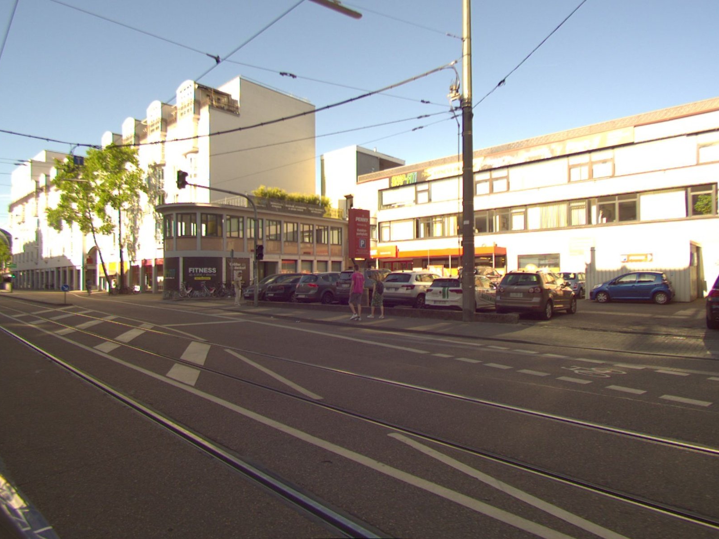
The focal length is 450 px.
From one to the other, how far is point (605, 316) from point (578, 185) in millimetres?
16834

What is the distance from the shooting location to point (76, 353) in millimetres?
9851

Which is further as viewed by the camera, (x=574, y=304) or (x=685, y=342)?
(x=574, y=304)

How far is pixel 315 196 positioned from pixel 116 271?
2569cm

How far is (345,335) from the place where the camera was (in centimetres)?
1326

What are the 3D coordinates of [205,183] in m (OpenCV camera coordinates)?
(-13.26, -7.22, 38.71)

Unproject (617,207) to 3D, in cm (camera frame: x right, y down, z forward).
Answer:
(1657, -386, 2872)

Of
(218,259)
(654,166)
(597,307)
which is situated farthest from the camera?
(218,259)

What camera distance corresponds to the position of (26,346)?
36.1ft

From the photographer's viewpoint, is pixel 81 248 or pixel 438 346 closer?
pixel 438 346

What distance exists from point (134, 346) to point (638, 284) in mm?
20480

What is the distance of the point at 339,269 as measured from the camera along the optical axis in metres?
41.7

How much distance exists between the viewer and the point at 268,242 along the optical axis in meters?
36.0

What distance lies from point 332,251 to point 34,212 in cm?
6783

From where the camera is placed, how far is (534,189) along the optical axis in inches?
1282

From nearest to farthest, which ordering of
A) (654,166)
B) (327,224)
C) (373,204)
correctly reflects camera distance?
(654,166), (327,224), (373,204)

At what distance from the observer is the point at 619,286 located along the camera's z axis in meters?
20.8

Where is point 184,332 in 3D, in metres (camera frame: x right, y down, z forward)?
(-5.60, 1.94, 14.39)

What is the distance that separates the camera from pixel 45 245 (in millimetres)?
73998

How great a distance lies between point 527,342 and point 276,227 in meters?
27.9

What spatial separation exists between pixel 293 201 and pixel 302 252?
432 centimetres

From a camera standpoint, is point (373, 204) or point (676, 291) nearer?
point (676, 291)

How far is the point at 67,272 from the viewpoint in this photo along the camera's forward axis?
6615 cm
